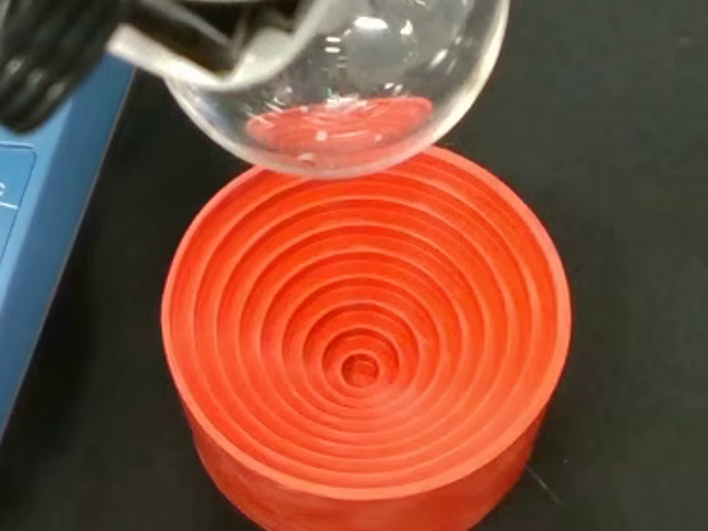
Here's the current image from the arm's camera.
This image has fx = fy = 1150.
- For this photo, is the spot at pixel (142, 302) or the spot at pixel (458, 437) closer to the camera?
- The spot at pixel (458, 437)
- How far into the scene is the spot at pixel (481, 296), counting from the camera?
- 0.284 m
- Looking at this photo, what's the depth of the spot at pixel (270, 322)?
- 0.282 m
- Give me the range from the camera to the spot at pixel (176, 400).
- 0.308 m
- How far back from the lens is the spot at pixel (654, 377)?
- 0.312 m
